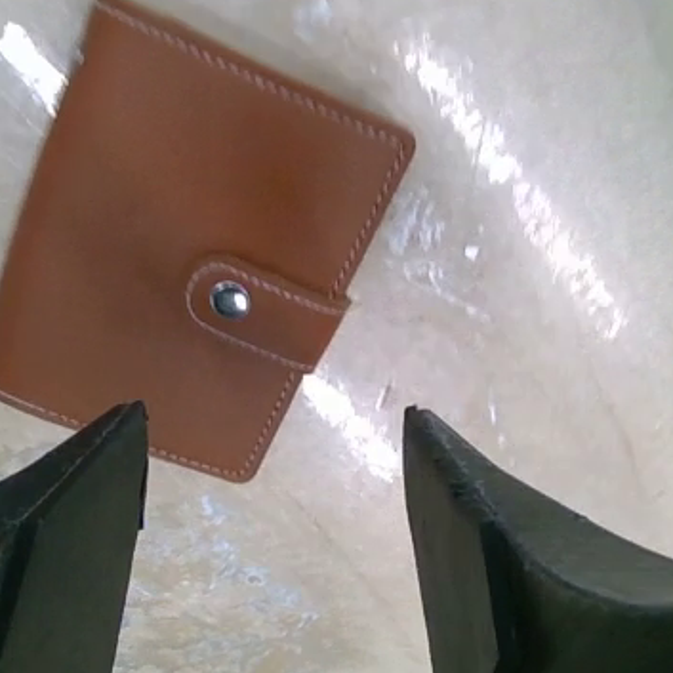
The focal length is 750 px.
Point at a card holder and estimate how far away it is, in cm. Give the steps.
Location: (210, 195)
Endpoints: (31, 185), (339, 317)
Size in pixels = √((339 − 31)² + (317 − 185)²) = 335 px
Actual size ≈ 7.9 cm
Distance from the camera = focal length × actual size / size in pixels = 750 × 7.9 / 335 = 17.7 cm
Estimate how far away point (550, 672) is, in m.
0.06
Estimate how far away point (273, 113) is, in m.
0.16
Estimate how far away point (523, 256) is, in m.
0.19
